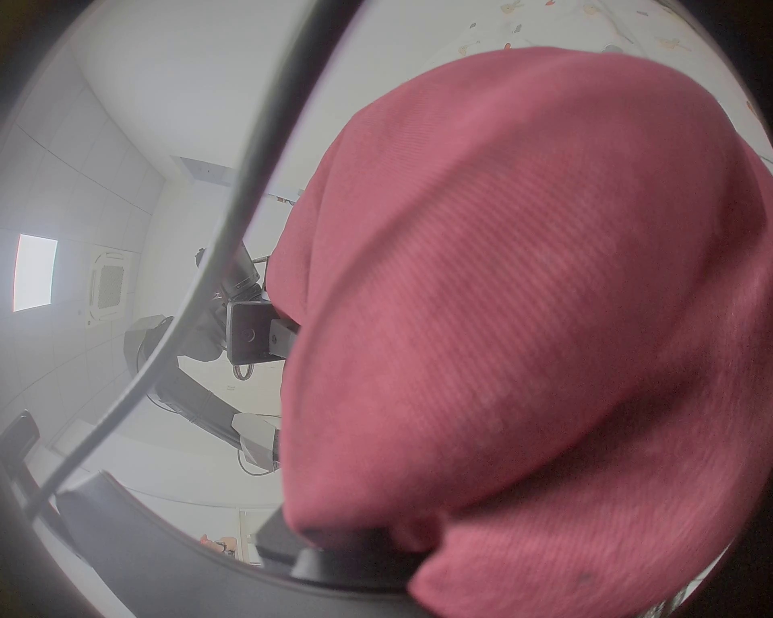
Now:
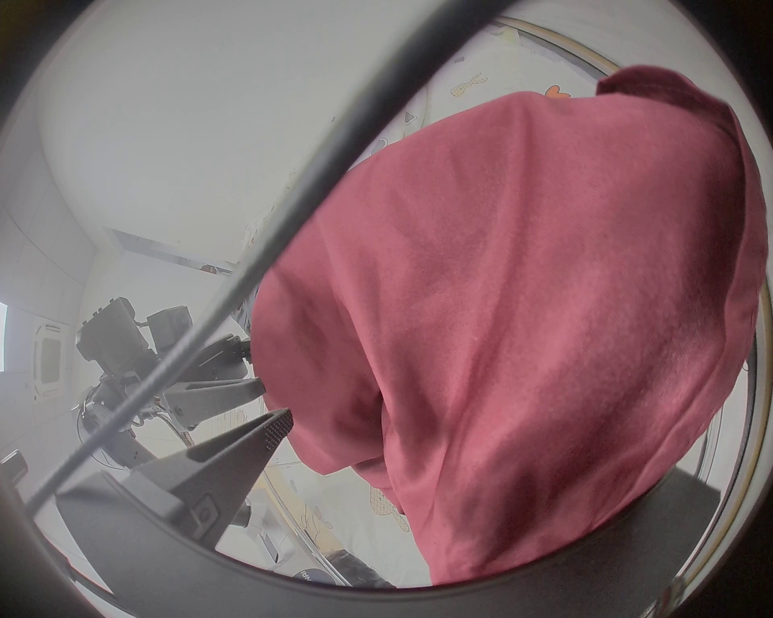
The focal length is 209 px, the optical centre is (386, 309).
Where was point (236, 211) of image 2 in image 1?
[324, 129]
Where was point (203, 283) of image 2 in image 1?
[276, 212]
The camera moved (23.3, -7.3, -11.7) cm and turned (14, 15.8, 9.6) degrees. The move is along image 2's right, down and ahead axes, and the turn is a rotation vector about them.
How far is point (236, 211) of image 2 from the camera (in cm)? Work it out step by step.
In image 1: (324, 129)
Lens distortion: too large to triangulate
Depth by eye ≈ 130.3 cm
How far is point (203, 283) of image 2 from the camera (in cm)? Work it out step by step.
In image 1: (276, 212)
Lens distortion: too large to triangulate
Depth by eye ≈ 275.0 cm
